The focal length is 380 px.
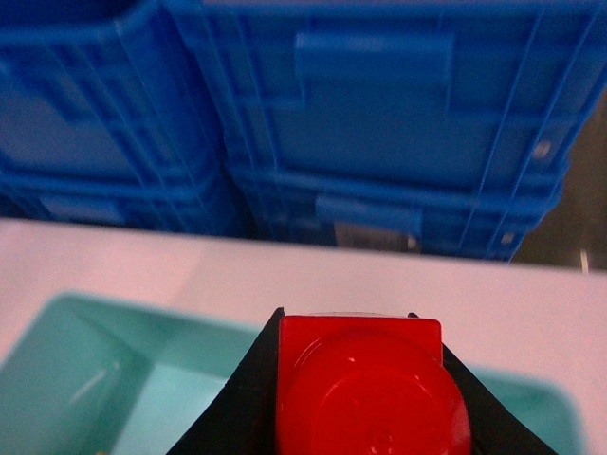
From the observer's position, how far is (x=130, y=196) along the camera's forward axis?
405mm

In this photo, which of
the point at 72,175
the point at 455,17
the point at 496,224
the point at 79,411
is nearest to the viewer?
the point at 455,17

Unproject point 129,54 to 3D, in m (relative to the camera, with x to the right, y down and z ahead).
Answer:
(-0.129, -0.131, 0.269)

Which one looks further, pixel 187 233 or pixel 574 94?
pixel 187 233

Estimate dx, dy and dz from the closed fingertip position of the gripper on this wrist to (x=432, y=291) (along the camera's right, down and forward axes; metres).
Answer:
(0.100, 0.026, 0.231)

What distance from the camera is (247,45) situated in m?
0.277

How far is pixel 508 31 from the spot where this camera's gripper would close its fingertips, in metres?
0.217

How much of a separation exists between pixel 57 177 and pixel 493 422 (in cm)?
48.2

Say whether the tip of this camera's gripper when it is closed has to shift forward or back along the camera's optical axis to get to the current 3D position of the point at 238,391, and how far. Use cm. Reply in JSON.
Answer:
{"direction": "back", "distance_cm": 3.4}

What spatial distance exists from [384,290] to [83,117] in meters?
0.305

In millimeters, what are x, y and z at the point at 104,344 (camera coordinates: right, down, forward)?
(-159, 84, 294)

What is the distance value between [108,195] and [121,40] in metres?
0.199

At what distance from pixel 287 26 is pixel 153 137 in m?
0.156

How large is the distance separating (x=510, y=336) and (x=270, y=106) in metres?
0.269

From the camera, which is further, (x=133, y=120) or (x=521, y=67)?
(x=133, y=120)

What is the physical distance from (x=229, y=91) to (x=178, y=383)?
0.796 feet

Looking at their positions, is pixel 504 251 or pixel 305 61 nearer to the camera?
pixel 305 61

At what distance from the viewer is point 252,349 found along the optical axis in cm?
7.8

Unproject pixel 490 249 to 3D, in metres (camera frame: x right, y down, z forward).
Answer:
(0.182, 0.014, 0.379)

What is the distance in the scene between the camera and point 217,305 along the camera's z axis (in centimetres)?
35.3

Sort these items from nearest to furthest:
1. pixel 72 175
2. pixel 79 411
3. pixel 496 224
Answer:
pixel 79 411 < pixel 496 224 < pixel 72 175

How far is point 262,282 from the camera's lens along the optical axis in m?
0.362

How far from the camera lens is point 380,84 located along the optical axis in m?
0.271

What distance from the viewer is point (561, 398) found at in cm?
17.5

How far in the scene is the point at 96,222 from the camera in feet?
1.502

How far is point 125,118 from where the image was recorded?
0.312 m

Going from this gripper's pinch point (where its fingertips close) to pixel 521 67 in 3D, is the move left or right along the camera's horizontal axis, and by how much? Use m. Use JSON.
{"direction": "right", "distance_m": 0.123}
